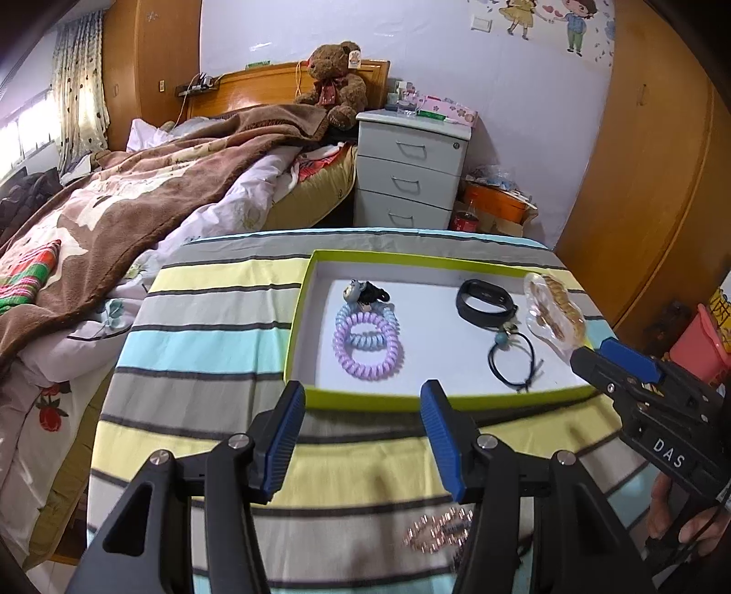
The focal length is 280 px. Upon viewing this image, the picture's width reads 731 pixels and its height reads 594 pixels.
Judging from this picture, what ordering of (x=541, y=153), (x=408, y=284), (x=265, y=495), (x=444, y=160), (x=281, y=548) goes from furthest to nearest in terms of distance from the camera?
(x=541, y=153), (x=444, y=160), (x=408, y=284), (x=281, y=548), (x=265, y=495)

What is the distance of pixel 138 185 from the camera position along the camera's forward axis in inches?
25.57

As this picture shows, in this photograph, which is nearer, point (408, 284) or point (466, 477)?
point (466, 477)

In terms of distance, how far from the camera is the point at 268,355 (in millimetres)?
221

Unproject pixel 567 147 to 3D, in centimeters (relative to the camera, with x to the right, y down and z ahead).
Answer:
(99.6, -80.8, 90.0)

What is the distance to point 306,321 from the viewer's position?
0.24m

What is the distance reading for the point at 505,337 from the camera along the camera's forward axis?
235mm

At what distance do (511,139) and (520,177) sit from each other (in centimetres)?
20.4

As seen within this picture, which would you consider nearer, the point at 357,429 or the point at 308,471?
the point at 308,471

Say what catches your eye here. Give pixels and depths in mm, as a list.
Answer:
- bead (514, 361): 234 mm
- black wristband (486, 304): 283 mm
- striped cloth (205, 338): 227 mm
- tray (297, 320): 214 mm

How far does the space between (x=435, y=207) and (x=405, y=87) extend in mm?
674

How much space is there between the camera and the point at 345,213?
1160 millimetres

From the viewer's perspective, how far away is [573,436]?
0.18 meters

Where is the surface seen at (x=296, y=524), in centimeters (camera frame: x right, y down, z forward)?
(-4.1, 13.1, 13.6)

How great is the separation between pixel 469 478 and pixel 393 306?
0.21 m

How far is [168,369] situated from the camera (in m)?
0.20

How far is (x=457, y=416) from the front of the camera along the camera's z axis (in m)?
0.09

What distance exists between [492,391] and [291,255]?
255 mm
